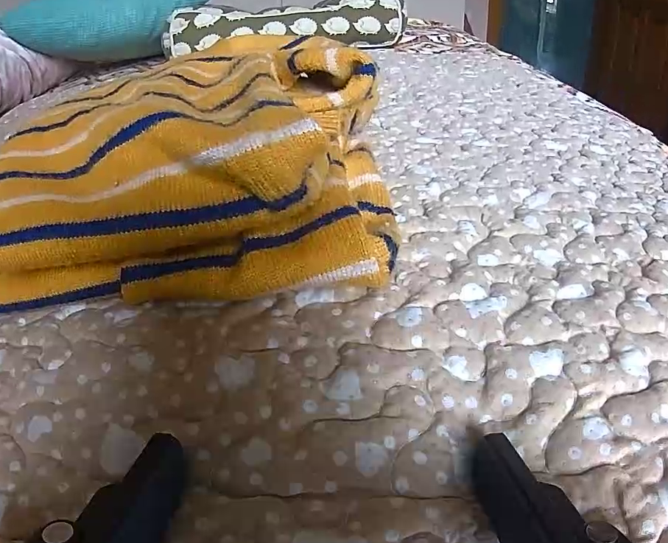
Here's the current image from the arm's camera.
I want to know how far the bed @ column 558, row 328 is from the spot at pixel column 377, row 483. Measure in cm. -> about 8 centimetres
I want to know how far the spot at pixel column 283, row 170 is from the spot at pixel column 182, row 118. Measure in cm. -> about 4 centimetres
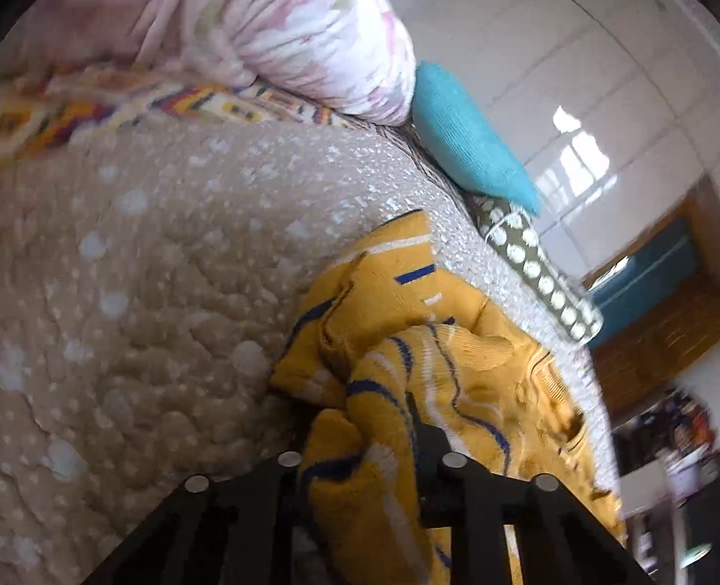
I want to know how far the green dotted pillow @ column 537, row 275 is from the teal pillow @ column 467, row 141. Measure in cm. -> about 31 centimetres
I want to know how far the yellow striped sweater @ column 422, row 336 is from the spot at pixel column 425, row 105. Measure in cm. -> about 57 centimetres
